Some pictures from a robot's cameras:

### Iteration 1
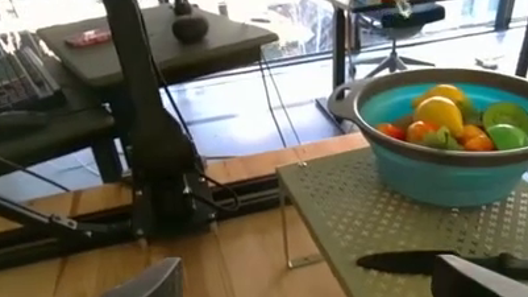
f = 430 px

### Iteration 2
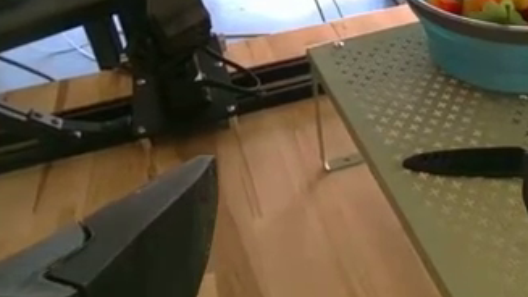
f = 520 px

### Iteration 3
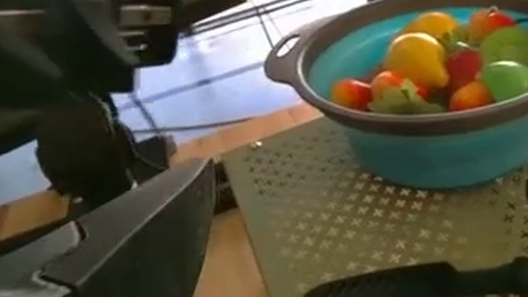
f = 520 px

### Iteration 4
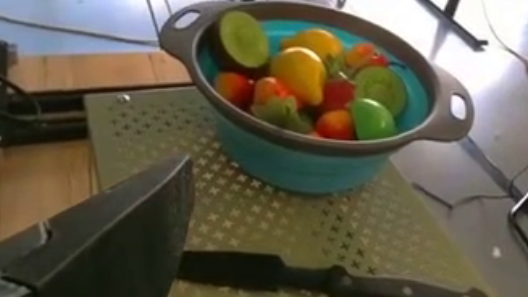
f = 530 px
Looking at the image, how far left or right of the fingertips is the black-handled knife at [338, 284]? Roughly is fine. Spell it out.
left by seven millimetres
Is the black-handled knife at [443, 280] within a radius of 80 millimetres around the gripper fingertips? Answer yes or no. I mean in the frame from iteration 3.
no
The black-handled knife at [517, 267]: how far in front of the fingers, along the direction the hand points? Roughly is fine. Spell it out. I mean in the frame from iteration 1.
one hundred ninety-three millimetres
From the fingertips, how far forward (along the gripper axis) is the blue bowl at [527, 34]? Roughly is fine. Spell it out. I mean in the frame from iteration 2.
two hundred thirty millimetres
